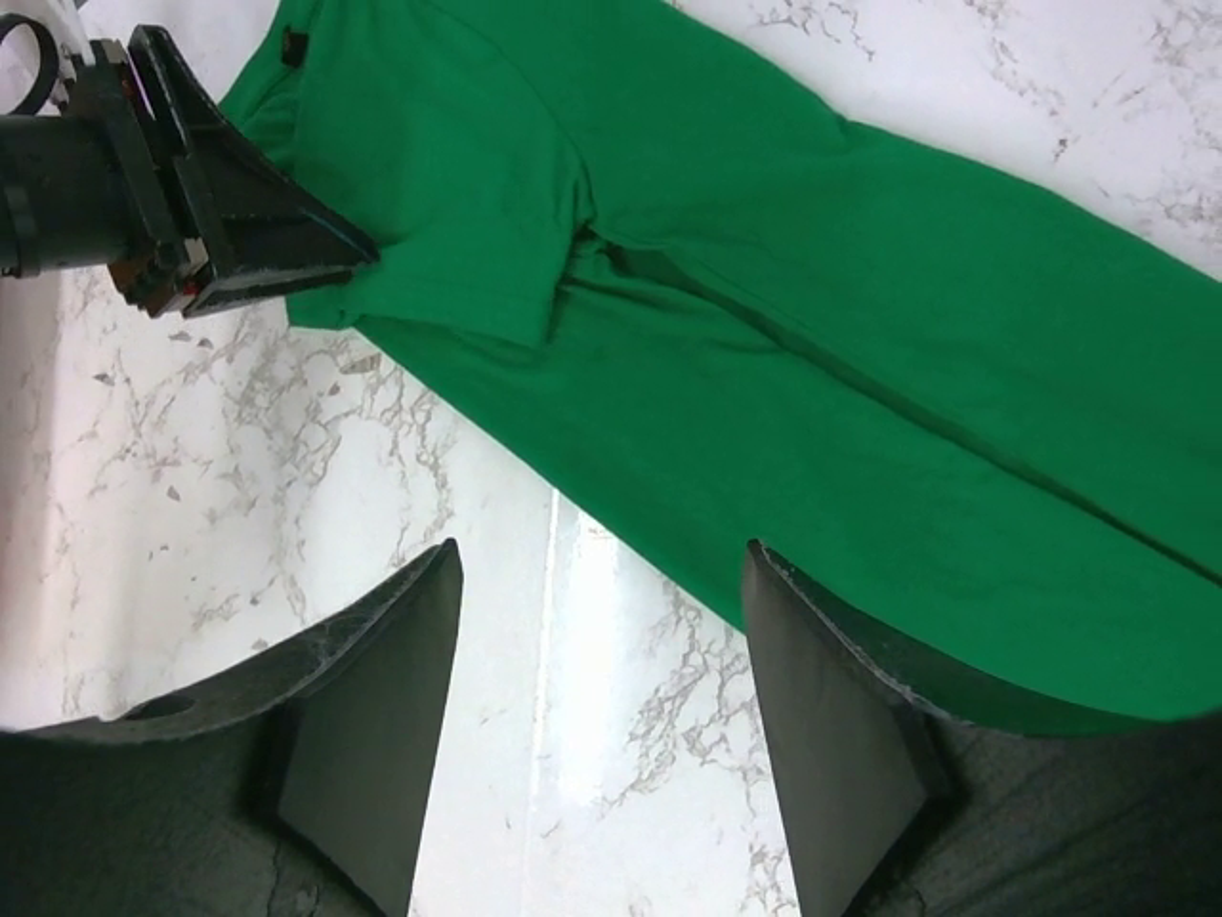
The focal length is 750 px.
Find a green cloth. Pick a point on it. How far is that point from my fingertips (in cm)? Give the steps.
Where the fingertips would meet: pixel (597, 564), depth ≈ 14.9 cm
Green cloth: pixel (749, 314), depth ≈ 32.8 cm
Forward = object depth − fingertip depth = 32.8 − 14.9 = 17.9 cm
Right of the fingertips ≈ 6.4 cm
Down from the fingertips ≈ -8.5 cm
Straight-line distance = √(forward² + right² + down²) = √(17.9² + 6.4² + (-8.5)²) = 20.8 cm
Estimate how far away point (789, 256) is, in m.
0.320
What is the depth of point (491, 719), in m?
0.371
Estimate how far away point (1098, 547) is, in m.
0.282
